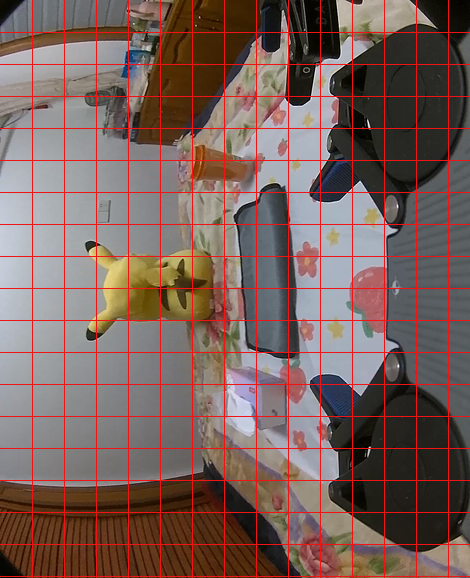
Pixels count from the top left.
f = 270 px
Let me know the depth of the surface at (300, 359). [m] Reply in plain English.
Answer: Its depth is about 0.432m.
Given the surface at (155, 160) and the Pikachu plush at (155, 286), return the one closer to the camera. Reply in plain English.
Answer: Looks like the Pikachu plush at (155, 286).
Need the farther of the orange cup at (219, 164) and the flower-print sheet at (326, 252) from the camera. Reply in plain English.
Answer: The orange cup.
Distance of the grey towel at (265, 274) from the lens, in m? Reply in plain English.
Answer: Looks like 0.507m.
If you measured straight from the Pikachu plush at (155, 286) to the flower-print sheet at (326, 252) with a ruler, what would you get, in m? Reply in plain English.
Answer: Around 0.587m, point to point.
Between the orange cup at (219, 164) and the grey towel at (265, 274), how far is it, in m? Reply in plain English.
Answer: Straight line: 0.260m.
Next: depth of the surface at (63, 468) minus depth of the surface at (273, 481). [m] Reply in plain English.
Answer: by 0.748m
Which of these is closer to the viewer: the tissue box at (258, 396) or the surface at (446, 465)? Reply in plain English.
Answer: The surface at (446, 465), it seems.
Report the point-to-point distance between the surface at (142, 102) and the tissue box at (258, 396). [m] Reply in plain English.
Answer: That's roughly 1.834m.
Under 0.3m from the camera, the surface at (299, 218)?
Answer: no
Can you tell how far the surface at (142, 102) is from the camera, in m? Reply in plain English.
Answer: Roughly 1.373m from the viewpoint.
